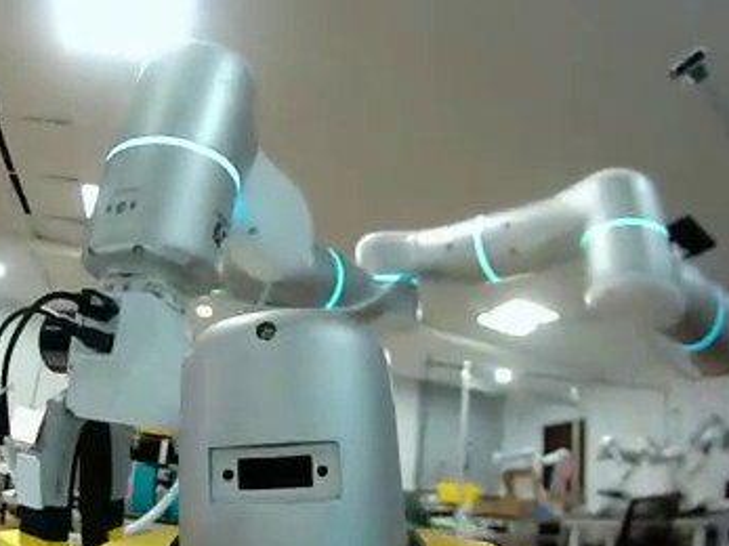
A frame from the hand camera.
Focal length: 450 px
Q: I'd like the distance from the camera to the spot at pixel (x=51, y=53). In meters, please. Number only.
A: 1.615
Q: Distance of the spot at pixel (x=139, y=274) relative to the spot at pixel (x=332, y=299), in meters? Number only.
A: 0.351
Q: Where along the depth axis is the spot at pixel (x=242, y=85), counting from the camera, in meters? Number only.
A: 0.308
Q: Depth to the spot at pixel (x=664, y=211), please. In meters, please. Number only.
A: 2.493
